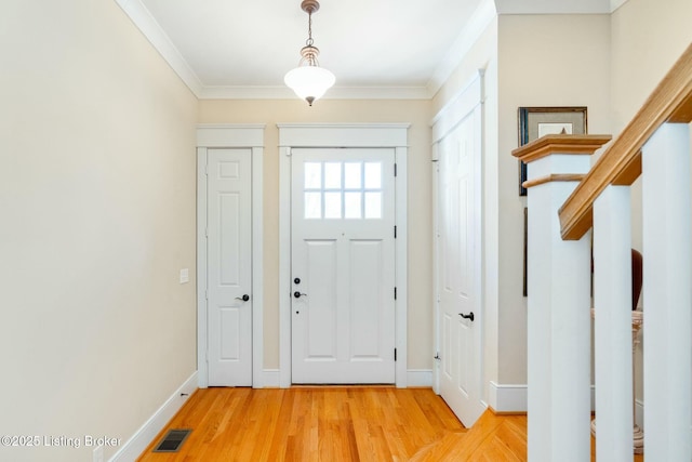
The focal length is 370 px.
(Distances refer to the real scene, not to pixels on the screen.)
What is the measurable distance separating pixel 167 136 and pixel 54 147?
4.13ft

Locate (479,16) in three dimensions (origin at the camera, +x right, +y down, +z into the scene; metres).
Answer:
(0.84, -1.35, 2.30)

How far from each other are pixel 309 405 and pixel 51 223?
7.56 feet

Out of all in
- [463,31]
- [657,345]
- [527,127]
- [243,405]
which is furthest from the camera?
[243,405]

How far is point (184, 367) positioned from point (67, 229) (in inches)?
71.7

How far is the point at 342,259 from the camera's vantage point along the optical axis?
345 centimetres

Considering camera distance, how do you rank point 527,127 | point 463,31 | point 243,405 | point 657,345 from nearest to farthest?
point 657,345 → point 527,127 → point 463,31 → point 243,405

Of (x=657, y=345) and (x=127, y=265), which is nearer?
(x=657, y=345)

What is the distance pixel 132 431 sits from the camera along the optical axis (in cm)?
223

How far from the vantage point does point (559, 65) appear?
2.13 metres

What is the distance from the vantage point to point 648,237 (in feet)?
2.27

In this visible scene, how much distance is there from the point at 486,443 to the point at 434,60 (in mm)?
2692

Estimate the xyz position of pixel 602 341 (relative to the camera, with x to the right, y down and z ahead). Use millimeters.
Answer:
(562, 241, 800)

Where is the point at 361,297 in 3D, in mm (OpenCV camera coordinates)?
(148, 622, 3453)

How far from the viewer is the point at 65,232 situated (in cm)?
165

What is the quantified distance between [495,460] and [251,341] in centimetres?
233

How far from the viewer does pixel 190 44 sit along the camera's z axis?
8.93 feet

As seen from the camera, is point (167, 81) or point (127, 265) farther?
point (167, 81)

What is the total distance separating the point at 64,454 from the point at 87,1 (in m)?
2.14

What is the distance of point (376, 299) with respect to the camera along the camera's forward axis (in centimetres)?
346

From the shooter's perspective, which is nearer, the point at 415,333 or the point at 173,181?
the point at 173,181

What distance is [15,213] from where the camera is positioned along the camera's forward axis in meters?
1.39

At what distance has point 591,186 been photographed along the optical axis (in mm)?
806
